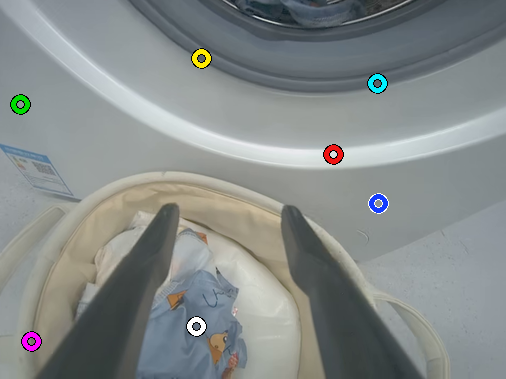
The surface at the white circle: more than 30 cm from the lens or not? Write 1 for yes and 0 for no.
0
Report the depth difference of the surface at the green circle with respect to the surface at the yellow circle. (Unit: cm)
4.2 cm.
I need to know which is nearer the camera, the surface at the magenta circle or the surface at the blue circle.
The surface at the magenta circle.
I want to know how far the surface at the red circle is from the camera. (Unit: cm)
29.4 cm.
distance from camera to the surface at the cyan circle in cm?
22.5 cm.
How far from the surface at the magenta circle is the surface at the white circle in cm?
13.7 cm.
